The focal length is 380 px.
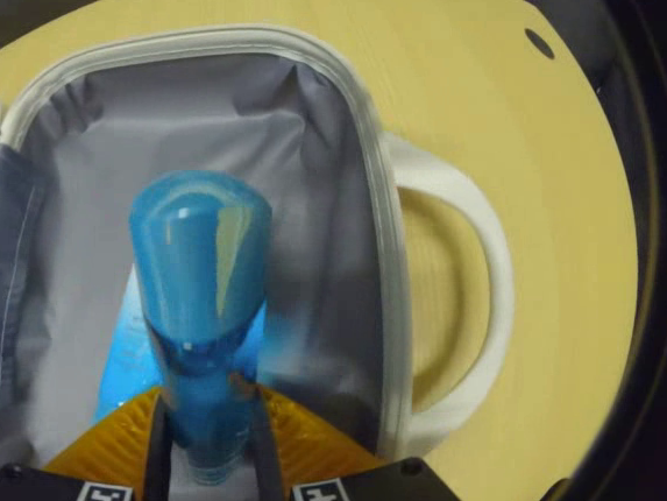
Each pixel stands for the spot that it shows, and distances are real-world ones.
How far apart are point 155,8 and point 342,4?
22.3 centimetres

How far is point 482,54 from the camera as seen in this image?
0.985 ft

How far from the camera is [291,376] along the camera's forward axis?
0.587 feet

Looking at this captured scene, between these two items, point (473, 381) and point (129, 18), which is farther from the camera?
point (129, 18)

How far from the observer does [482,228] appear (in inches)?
6.48

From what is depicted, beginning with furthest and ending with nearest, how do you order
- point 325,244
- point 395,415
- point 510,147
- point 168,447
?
point 510,147
point 325,244
point 395,415
point 168,447

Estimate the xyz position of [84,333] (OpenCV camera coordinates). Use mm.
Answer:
(-149, 64, 182)

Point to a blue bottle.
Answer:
[198, 287]

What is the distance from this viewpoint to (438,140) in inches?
10.41

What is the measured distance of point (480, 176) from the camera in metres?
0.26

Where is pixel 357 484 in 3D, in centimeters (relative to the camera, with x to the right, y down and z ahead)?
(1.3, 6.6, 7.4)

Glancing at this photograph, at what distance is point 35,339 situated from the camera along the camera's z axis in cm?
16.5

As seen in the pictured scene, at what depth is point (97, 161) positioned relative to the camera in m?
0.20

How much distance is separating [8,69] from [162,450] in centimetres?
50.2

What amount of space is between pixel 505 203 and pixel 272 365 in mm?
207

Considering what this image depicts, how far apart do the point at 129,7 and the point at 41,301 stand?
0.41 metres

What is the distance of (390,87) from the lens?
27.7 cm

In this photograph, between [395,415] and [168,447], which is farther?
[395,415]
